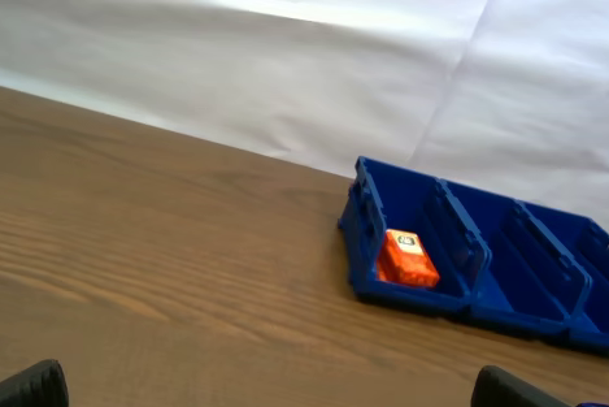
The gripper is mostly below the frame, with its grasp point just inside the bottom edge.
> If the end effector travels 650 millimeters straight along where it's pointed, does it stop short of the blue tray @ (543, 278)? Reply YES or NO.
NO
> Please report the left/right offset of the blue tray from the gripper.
Right: 262 millimeters
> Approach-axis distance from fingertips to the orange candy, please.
Approx. 272 millimeters
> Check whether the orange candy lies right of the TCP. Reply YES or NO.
YES
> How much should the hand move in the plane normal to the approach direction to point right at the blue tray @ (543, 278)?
Right: 262 millimeters, down: 150 millimeters
